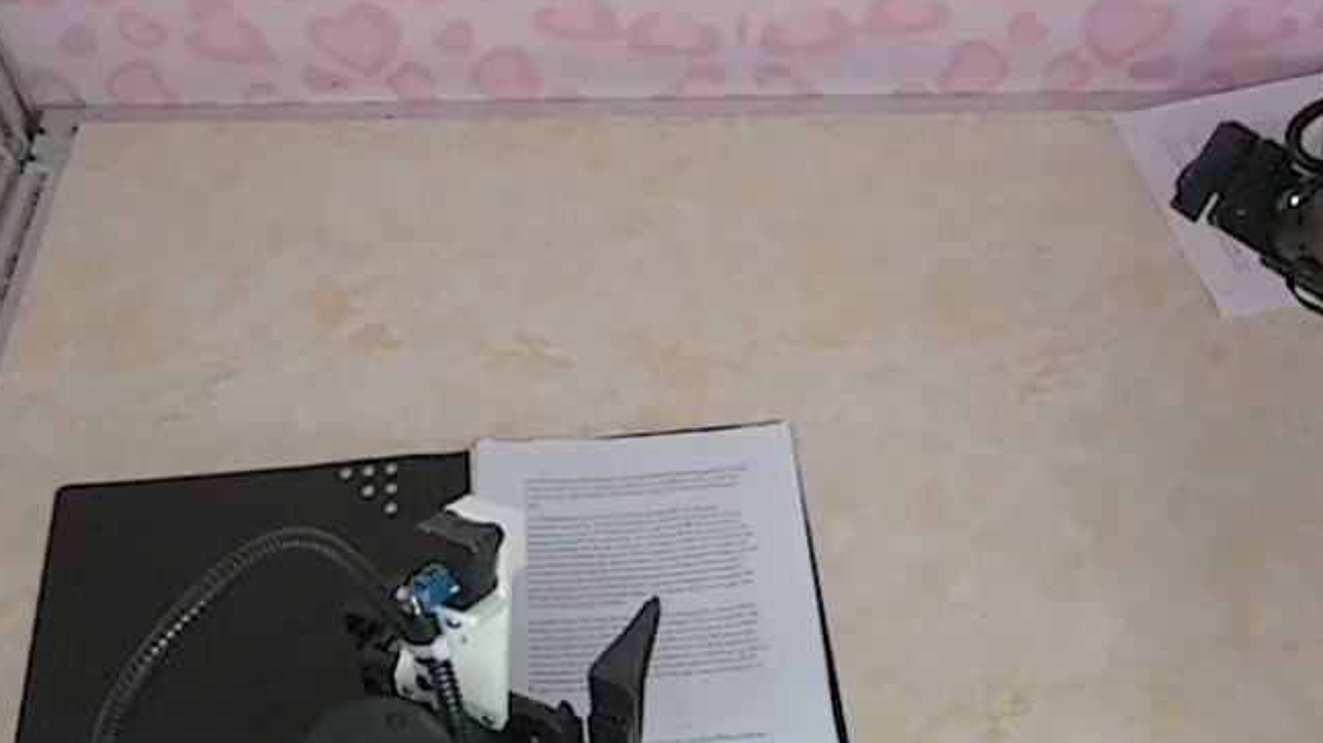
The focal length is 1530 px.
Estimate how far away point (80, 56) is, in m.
1.227
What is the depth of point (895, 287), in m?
1.126
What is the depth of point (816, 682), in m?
0.920
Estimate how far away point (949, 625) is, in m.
0.955
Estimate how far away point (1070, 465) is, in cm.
102.5
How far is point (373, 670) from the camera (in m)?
0.676
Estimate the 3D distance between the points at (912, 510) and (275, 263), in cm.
50.0
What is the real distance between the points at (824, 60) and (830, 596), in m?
0.462
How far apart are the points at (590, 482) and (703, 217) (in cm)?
25.0
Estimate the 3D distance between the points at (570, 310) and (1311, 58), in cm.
63.8
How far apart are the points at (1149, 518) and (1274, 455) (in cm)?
10.4
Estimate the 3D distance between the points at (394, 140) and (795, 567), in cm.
48.7
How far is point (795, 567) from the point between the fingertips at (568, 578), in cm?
25.7
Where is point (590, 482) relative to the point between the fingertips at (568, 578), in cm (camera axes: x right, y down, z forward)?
-0.2, -0.5, 26.5
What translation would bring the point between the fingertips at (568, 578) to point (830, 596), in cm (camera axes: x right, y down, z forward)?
15.1, 5.9, 21.5
